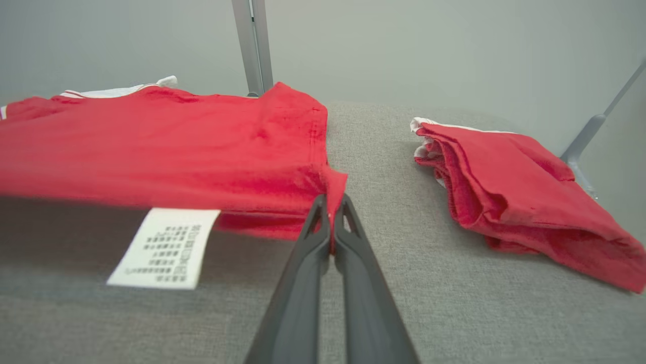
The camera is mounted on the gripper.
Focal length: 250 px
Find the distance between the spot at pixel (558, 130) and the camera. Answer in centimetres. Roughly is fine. Close to 73 centimetres.
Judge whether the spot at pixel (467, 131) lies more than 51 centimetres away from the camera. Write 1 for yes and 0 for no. 0
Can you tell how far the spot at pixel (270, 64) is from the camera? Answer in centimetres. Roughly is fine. It's roughly 67 centimetres from the lens.
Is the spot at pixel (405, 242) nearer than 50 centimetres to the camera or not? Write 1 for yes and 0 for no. 1
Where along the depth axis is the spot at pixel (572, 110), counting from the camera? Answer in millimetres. The depth is 682 millimetres.
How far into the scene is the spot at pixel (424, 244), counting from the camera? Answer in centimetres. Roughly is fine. 19 centimetres.
